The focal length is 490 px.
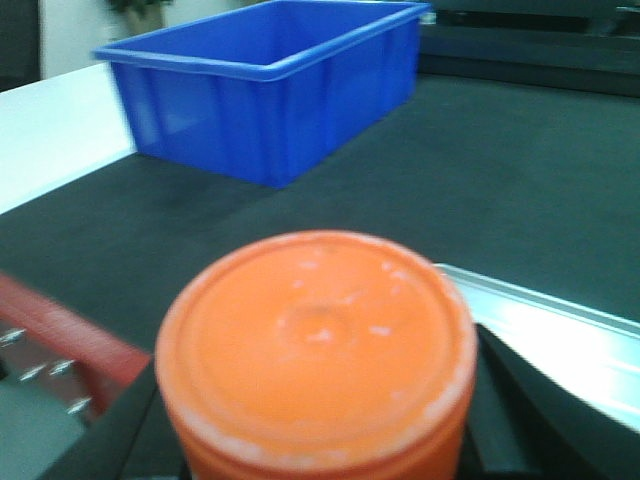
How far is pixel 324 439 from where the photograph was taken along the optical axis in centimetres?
6.5

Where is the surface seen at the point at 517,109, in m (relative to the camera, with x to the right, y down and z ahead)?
(0.350, -0.202, 0.885)

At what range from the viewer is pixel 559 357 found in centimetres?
41.4

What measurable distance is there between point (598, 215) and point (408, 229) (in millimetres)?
224

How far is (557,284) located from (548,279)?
0.41 inches

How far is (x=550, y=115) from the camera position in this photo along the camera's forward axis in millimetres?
852

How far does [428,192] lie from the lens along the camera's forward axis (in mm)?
662

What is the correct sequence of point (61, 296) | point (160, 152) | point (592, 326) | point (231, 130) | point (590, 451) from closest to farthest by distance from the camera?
1. point (590, 451)
2. point (592, 326)
3. point (61, 296)
4. point (231, 130)
5. point (160, 152)

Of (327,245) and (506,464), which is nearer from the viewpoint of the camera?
(506,464)

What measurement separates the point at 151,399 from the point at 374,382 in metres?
0.04

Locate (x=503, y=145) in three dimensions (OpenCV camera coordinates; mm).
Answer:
(283, -120, 769)

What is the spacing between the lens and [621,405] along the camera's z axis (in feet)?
1.22

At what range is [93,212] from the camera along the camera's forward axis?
0.68 m

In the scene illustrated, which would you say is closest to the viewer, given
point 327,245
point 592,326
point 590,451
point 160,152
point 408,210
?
point 590,451

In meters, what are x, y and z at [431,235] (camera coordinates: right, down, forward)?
(0.130, 0.015, 0.578)

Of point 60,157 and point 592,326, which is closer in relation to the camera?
point 592,326

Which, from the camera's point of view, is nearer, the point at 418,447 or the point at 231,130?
the point at 418,447

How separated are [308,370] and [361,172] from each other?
65.7cm

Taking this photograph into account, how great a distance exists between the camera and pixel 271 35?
1.08 meters

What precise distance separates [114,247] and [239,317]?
0.57 metres

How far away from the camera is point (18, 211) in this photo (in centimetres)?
69.9

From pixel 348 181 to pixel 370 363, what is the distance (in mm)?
632

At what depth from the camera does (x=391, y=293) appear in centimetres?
8.9
